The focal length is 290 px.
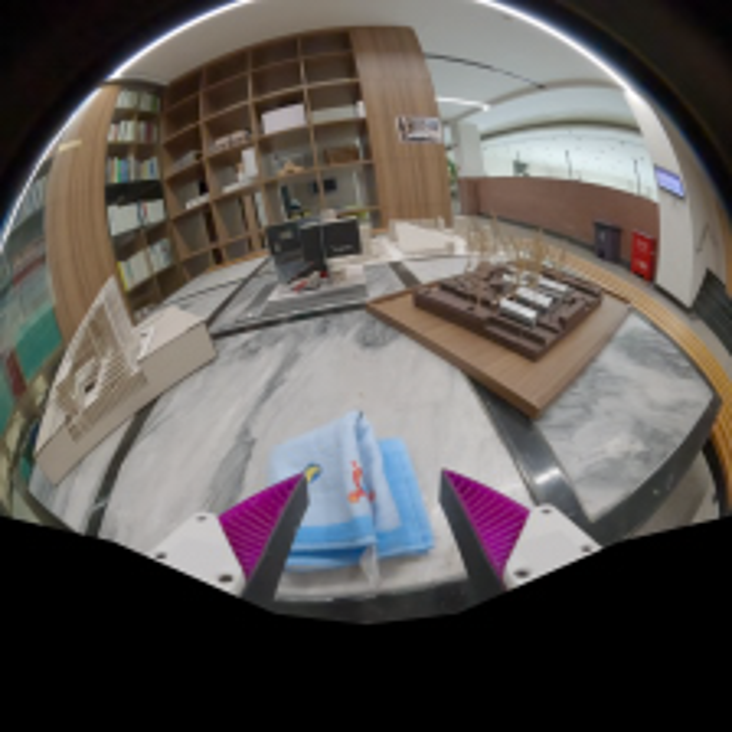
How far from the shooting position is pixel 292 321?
2.076 feet

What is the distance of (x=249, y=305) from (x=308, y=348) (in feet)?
1.297

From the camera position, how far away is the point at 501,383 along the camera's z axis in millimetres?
330

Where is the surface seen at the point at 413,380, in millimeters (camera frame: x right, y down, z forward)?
(66, 21, 398)

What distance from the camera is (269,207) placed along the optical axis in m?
2.469

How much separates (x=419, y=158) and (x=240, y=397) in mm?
2768

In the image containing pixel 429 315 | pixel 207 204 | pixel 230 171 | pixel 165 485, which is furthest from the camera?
pixel 230 171

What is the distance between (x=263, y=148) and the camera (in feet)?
7.424

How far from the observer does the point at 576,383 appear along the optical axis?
1.077 ft

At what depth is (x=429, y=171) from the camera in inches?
88.37

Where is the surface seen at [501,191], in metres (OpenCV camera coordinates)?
(3.007, -3.881, 4.949)

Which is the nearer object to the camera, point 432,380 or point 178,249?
point 432,380

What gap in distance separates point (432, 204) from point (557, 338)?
8.423 feet

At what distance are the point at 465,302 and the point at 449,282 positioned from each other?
10.0 cm

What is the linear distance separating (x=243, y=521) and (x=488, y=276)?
652 millimetres

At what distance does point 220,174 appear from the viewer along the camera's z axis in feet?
7.809

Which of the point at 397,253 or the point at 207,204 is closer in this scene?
the point at 397,253

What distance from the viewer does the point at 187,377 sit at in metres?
0.500

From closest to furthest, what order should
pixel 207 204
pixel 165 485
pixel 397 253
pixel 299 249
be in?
pixel 165 485, pixel 299 249, pixel 397 253, pixel 207 204

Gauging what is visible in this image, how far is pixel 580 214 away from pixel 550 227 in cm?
85.6

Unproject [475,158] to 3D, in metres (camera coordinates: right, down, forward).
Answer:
(2.717, -5.164, 5.315)

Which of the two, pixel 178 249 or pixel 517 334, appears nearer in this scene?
pixel 517 334

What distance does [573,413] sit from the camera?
287 millimetres
